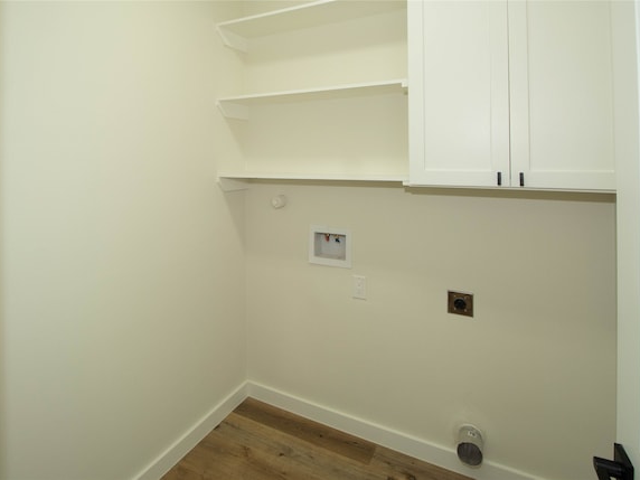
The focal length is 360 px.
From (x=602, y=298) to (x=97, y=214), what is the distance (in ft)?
7.01

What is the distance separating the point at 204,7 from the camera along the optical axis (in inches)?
74.7

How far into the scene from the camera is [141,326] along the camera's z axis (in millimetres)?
1672

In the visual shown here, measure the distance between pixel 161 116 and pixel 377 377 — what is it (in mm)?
1789

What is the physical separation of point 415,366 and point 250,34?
2145mm

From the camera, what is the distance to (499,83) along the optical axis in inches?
51.3

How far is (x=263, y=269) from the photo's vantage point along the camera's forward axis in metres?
2.33

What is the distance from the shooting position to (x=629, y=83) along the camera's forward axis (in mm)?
710

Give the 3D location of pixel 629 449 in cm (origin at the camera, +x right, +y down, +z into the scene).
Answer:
(63, 42, 74)

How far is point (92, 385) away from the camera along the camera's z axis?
4.81 ft

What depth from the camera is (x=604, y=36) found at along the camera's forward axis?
1.17m

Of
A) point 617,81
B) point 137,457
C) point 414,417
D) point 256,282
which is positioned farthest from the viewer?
point 256,282

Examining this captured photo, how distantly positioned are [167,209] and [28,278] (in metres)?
0.65

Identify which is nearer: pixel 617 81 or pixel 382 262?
pixel 617 81

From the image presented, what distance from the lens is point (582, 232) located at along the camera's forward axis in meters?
1.55

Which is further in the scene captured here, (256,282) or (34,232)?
(256,282)

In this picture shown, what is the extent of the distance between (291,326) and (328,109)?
1.34 meters

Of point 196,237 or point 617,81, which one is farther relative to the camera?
point 196,237

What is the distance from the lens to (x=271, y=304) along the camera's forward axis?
2.34 metres

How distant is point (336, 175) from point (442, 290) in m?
0.81

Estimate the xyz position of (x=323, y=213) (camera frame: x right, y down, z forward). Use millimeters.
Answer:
(21, -158, 2097)

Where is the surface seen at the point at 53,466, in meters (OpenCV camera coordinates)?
(-1.02, 0.86, 1.34)

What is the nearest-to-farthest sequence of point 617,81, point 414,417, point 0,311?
point 617,81
point 0,311
point 414,417
